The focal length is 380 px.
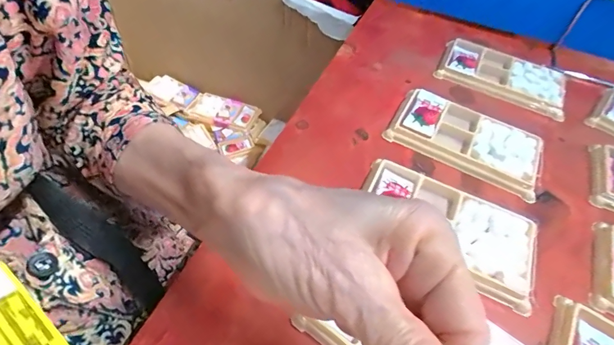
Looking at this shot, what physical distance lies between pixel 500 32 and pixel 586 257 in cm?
32.6

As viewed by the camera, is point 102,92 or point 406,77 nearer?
point 102,92

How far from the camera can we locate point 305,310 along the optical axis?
4.94 inches

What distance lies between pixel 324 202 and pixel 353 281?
0.098 feet

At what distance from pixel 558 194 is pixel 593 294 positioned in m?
0.10

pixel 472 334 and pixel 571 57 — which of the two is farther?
pixel 571 57

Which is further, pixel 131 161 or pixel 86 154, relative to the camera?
pixel 86 154

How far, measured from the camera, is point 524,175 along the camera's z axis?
0.33 m

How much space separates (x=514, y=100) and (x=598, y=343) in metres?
0.26

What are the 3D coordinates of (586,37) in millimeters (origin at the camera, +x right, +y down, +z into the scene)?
(447, -215, 604)

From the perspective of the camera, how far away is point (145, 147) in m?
0.21

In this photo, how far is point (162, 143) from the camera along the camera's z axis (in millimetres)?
203

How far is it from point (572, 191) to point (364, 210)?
11.84 inches

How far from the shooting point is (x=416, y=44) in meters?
0.49

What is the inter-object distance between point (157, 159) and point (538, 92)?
15.82 inches

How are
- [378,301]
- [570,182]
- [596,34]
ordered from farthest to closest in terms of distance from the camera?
1. [596,34]
2. [570,182]
3. [378,301]

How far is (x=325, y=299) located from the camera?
4.75 inches

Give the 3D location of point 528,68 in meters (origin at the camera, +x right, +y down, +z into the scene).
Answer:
(0.258, -0.121, 0.439)

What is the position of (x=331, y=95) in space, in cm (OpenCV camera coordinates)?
(2.5, -7.9, 39.1)

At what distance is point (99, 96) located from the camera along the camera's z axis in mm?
251

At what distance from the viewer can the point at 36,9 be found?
0.20 metres

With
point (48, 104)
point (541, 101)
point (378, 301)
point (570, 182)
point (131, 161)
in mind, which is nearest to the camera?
point (378, 301)

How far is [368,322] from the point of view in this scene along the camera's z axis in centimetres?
11.9
